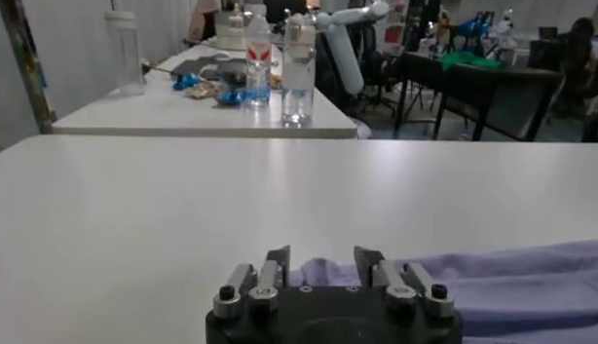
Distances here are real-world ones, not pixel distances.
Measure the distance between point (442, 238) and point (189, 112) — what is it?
0.581 m

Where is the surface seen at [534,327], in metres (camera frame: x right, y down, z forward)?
(0.182, 0.120, 0.241)

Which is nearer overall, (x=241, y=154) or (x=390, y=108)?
(x=241, y=154)

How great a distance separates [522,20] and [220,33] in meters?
6.857

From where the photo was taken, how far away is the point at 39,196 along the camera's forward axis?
1.223ft

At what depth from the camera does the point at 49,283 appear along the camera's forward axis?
0.258m

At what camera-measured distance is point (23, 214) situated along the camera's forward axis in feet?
1.116

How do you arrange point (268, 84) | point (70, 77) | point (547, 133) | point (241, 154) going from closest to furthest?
point (241, 154), point (268, 84), point (70, 77), point (547, 133)

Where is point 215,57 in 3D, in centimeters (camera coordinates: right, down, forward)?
(-39.3, -53.6, 152.8)

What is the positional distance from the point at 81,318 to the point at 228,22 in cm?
206.3

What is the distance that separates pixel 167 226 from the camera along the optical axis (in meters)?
0.335

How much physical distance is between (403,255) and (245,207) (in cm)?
18.3

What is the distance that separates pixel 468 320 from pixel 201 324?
205 millimetres

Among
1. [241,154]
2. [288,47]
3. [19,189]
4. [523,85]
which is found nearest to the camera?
[19,189]

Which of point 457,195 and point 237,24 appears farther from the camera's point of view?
point 237,24

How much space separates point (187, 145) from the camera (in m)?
0.540

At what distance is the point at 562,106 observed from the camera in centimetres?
389.7

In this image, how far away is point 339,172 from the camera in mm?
474

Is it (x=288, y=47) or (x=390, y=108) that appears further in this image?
(x=390, y=108)

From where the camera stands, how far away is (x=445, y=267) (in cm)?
29.0

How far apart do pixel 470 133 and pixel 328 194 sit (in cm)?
345.5

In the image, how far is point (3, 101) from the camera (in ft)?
2.025

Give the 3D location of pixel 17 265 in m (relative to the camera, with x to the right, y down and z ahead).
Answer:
(-0.241, 0.080, 0.274)
